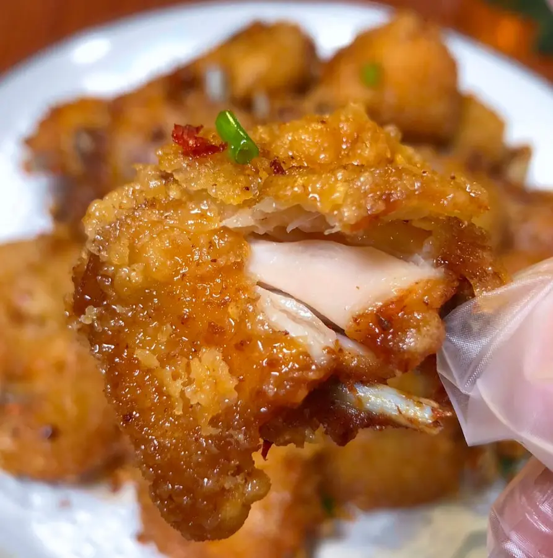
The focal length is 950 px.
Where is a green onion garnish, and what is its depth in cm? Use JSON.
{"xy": [235, 138], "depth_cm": 13.5}
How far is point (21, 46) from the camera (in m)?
0.29
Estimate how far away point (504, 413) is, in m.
0.14
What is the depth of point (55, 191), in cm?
24.9
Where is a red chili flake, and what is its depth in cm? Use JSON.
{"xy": [194, 141], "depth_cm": 13.8}
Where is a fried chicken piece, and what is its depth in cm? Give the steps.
Pixel: (268, 297)
Opposite edges: (122, 425), (423, 161)
Size in the image = √((423 − 122)² + (425 − 161)²) = 400 px
Physical size ≈ 5.5 cm
Depth = focal length × physical size / size in the image = 950 × 5.5 / 400 = 13.1 cm
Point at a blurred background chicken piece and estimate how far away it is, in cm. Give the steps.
Pixel: (397, 78)
Opposite edges: (333, 57), (461, 100)
Size in the image = √((461 − 333)² + (100 − 57)²) = 135 px
Physical size ≈ 3.5 cm
Depth = focal length × physical size / size in the image = 950 × 3.5 / 135 = 24.6 cm
